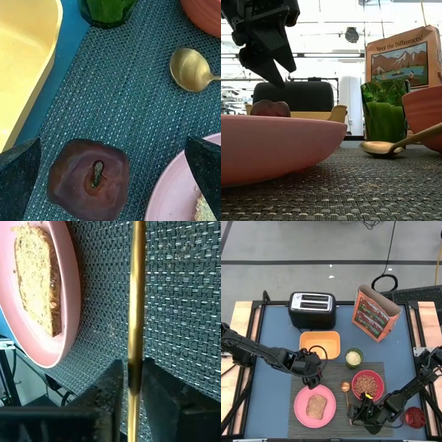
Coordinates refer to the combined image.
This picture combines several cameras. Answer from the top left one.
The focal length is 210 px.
The camera is separated from the small dark-red fruit at column 90, row 179 by 0.139 m.
From the look of it, the point at column 148, row 111 is 0.232 m from the camera.
Taking depth into account, the small dark-red fruit at column 90, row 179 and the point at column 104, row 15 are 0.172 m apart.
